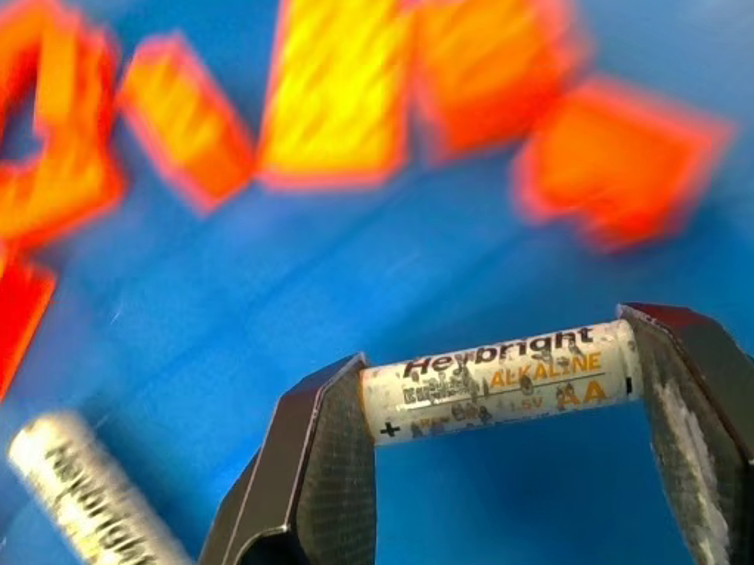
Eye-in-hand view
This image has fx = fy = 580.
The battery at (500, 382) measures 1.3 centimetres across.
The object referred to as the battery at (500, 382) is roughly 4.5 centimetres long.
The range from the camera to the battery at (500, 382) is 9.6 centimetres.
